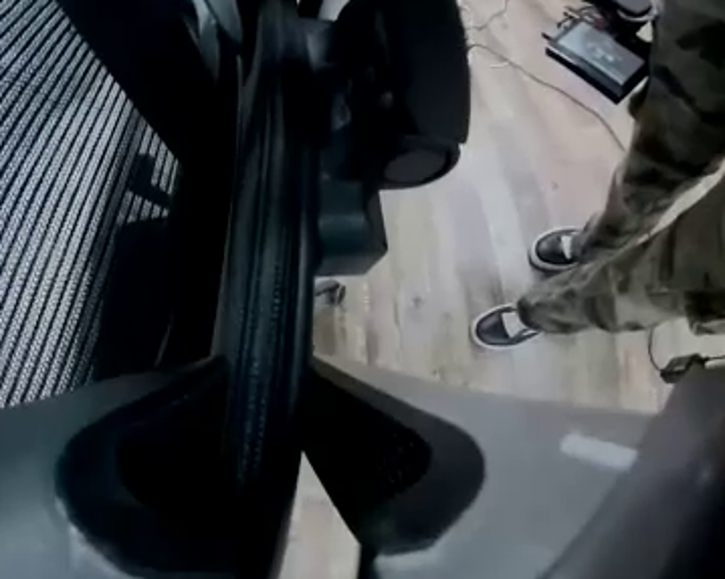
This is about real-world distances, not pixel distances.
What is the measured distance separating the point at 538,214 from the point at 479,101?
0.431 metres

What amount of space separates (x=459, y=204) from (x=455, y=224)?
0.065 metres

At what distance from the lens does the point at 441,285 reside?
2.912 feet

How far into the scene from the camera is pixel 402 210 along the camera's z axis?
3.088ft

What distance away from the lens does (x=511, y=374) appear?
31.93 inches

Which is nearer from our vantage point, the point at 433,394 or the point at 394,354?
the point at 433,394

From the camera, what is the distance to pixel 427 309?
2.902ft

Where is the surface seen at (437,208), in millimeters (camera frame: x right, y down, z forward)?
(230, -233, 920)

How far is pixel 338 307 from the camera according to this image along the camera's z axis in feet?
3.068

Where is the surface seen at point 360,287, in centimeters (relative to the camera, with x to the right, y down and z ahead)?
(-0.5, -0.5, 93.3)

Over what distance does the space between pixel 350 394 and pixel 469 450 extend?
3.4cm

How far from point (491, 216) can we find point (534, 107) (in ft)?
1.392

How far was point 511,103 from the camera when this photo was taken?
0.912 m

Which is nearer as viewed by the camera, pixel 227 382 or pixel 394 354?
pixel 227 382

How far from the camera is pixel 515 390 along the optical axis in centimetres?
80.3

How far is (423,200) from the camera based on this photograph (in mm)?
932

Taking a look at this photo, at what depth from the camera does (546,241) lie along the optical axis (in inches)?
32.69

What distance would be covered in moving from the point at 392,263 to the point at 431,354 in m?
0.272

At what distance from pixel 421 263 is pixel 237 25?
2.727 ft

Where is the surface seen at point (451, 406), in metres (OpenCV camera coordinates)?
(0.023, 0.030, 0.081)

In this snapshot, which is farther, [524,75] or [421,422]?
[524,75]
